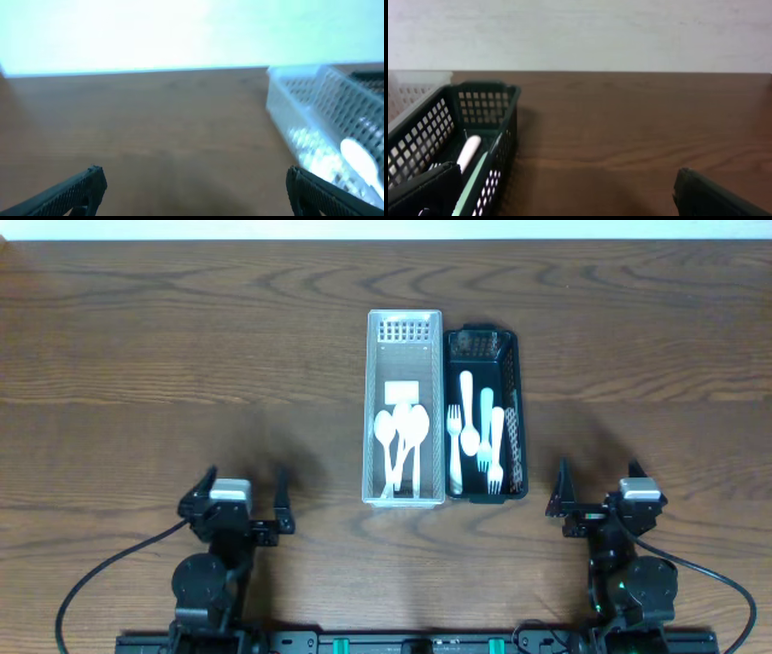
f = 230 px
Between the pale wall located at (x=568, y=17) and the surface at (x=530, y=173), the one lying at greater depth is the pale wall located at (x=568, y=17).
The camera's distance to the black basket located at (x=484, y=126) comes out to 38.1 cm.
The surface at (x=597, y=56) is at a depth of 58.6 cm.
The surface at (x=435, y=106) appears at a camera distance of 31.7 cm.
